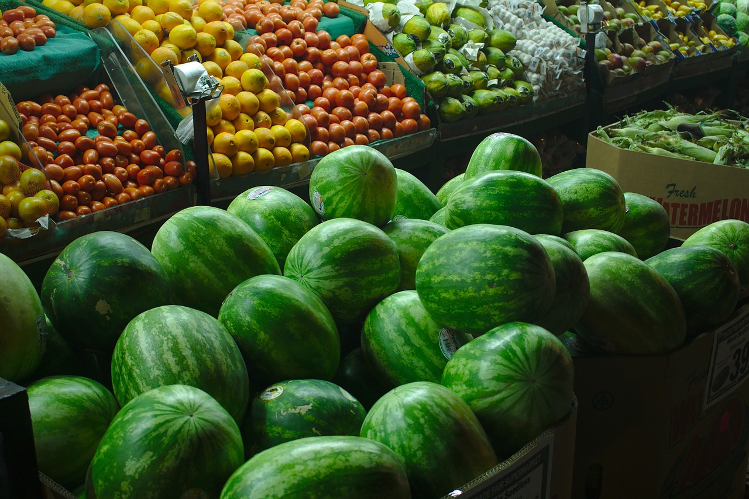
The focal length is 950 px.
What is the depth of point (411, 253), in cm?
259.8
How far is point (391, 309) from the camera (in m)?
2.36
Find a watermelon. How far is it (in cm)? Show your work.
Position in the image: (485, 277)
Opposite edges: (416, 283), (553, 273)
Apparent size = sqrt((553 - 416)^2 + (283 - 273)^2) = 137 px
Actual size ≈ 32.0 cm
Distance from the camera = focal length * actual size / apparent size = 950 * 32.0 / 137 = 221.9 cm
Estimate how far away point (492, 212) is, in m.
2.55
